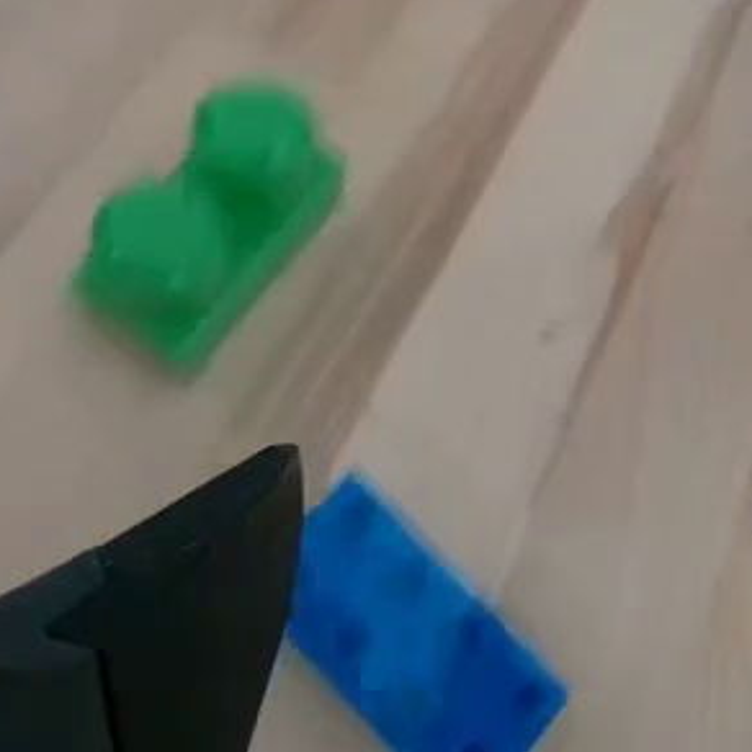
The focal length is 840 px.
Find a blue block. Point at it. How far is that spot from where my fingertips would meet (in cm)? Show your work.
Where the fingertips would meet: pixel (529, 477), depth ≈ 10.9 cm
Blue block: pixel (451, 688), depth ≈ 15.4 cm
Ahead = object depth - fingertip depth = 15.4 - 10.9 = 4.5 cm
Right of the fingertips ≈ -1.0 cm
Down from the fingertips ≈ 4.7 cm
Distance = √(ahead² + right² + down²) = √(4.5² + (-1.0)² + 4.7²) = 6.6 cm
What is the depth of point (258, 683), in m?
0.089
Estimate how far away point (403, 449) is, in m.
0.190
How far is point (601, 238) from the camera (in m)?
0.221
